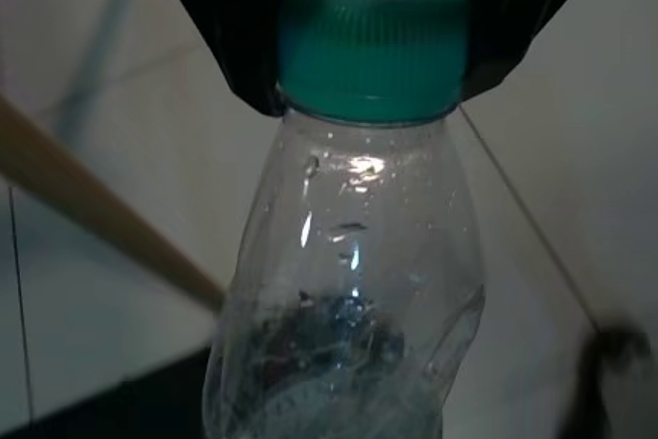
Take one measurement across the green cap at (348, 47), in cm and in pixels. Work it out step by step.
Physical span ≈ 2.7 cm
Endpoints: (280, 47), (465, 47)
Apparent span = 465 - 280 = 185 px
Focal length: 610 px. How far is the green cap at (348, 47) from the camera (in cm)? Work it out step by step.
Depth = focal length × physical span / apparent span = 610 × 2.7 / 185 = 8.9 cm
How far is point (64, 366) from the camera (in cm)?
59.9
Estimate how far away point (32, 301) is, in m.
0.649
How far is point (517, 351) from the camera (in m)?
0.531
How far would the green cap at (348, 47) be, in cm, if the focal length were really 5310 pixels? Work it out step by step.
Depth = focal length × physical span / apparent span = 5310 × 2.7 / 185 = 77.5 cm
